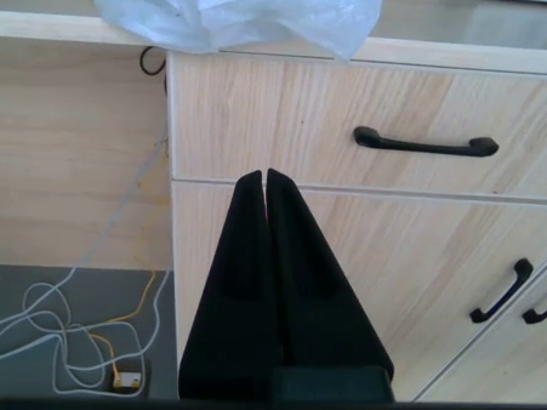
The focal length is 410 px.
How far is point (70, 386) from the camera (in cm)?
98.9
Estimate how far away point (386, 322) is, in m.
0.565
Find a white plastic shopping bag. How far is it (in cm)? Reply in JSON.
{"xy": [237, 3], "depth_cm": 20.2}
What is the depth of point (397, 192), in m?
0.404
